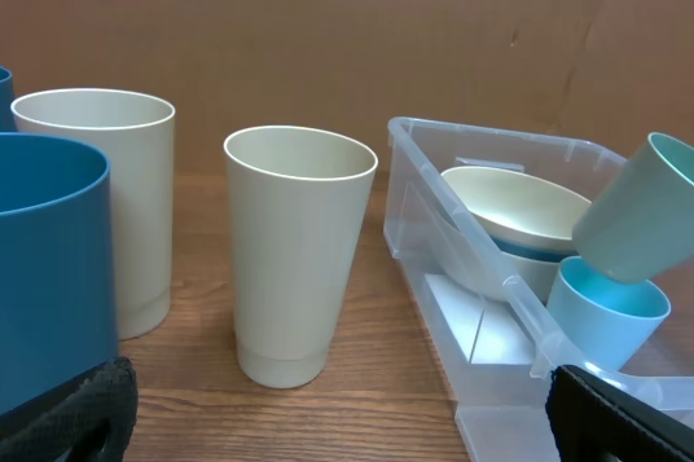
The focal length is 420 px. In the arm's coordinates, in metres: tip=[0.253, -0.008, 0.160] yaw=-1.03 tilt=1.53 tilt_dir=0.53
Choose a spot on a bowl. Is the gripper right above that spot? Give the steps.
Bowl: pixel (527, 210)
Spot straight below the gripper: below the picture
Gap right in the picture ≈ 0.230 m
Gap up in the picture ≈ 0.370 m
Picture right, in the arm's axes = (cos(yaw), sin(yaw)) = (cos(-1.03), sin(-1.03)) = (0.515, -0.857)
Picture up, in the arm's axes = (-sin(yaw), cos(yaw)) = (0.857, 0.515)
Move = gap right × picture right + gap up × picture up = 0.230 × (0.515, -0.857) + 0.370 × (0.857, 0.515) = (0.436, -0.007) m
New position = tip + move = (0.253, -0.008) + (0.436, -0.007) = (0.689, -0.015) m
Distance to move = √(0.436² + (-0.007)²) = 0.436 m
Lined up (within 0.02 m)? 0.436 ≥ 0.02, so no
